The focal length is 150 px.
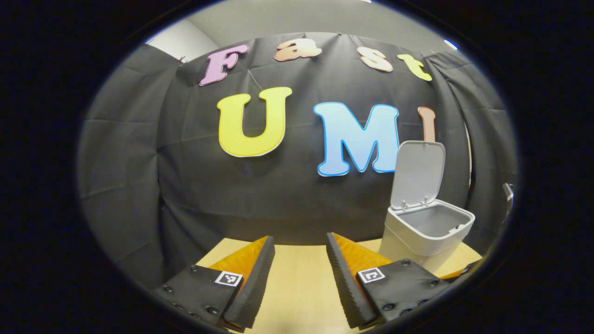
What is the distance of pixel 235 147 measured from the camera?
577 millimetres

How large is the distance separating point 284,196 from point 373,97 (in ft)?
2.059

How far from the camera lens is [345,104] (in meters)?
0.536

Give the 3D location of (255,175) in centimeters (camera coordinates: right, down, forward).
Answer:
(-16.8, 1.8, 58.5)

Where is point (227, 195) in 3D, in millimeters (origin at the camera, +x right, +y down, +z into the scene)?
(-310, 120, 600)

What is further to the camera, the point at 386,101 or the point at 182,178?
the point at 182,178

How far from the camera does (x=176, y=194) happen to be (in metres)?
0.634

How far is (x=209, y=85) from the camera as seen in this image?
595mm

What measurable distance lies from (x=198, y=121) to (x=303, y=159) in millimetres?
578

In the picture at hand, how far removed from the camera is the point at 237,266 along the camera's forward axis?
8.1cm

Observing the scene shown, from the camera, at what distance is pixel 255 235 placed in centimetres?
60.2

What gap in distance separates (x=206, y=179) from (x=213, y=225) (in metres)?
0.266

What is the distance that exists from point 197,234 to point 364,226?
0.876 meters

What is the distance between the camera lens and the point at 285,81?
556 mm

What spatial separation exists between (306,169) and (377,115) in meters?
0.402

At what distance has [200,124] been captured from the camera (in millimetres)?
599

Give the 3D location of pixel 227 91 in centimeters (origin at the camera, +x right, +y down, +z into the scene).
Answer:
(-34.6, -45.2, 58.2)

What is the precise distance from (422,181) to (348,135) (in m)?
0.336

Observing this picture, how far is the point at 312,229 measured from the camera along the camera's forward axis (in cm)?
58.0
